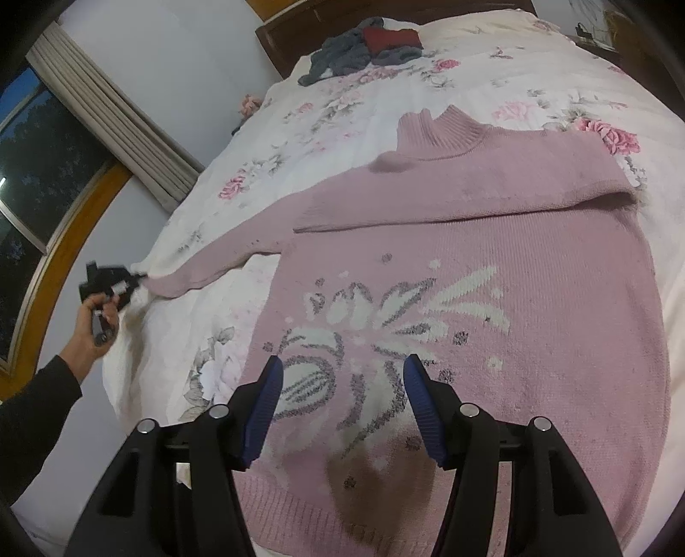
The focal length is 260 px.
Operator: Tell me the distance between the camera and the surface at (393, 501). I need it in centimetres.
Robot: 14.5
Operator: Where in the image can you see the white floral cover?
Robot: (343, 107)
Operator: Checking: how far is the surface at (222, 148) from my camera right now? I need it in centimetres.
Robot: 152.6
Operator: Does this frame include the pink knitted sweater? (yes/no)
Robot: Yes.
